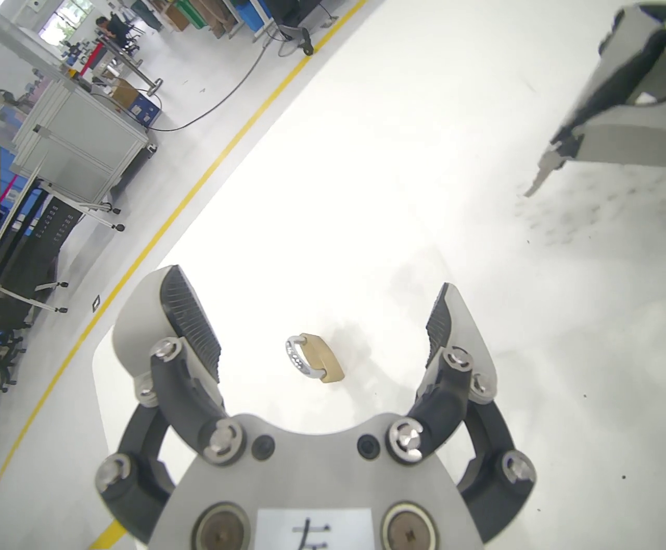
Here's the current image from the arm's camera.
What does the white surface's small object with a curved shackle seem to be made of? It seems to be made of metal.
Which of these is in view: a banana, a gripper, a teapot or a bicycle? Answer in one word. Gripper
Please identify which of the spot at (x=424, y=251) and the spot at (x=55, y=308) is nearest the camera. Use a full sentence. Weighing the spot at (x=424, y=251) against the spot at (x=55, y=308) for camera distance, the nearer is the spot at (x=424, y=251).
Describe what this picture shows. A robot gripper with two open fingers is above a white surface with a small padlock on it, with another gripper at the upper right and a workshop with carts and a yellow floor line in the background.
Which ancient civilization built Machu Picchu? Machu Picchu was built by the Inca.
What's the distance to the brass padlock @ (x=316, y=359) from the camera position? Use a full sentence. The estimated depth of the brass padlock @ (x=316, y=359) from the camera is 7.9 inches.
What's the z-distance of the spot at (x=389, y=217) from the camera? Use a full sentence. The distance from the camera to the spot at (x=389, y=217) comes out to 9.6 inches.
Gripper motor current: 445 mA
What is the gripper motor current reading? The gripper motor current is 445 mA.
